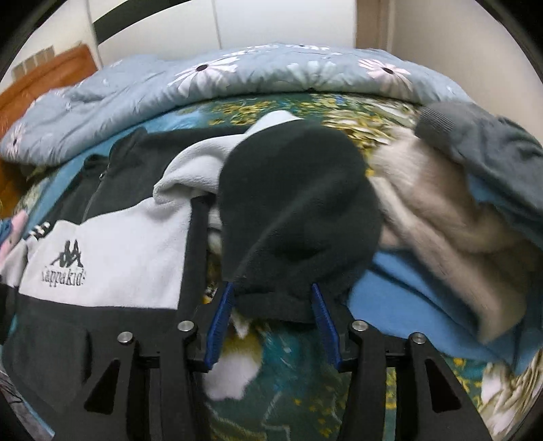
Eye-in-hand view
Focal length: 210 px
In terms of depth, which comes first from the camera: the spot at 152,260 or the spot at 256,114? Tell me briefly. The spot at 152,260 is nearer.
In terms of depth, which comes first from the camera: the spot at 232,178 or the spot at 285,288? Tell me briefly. The spot at 285,288 is nearer.
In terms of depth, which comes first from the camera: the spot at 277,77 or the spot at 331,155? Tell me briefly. The spot at 331,155 is nearer.
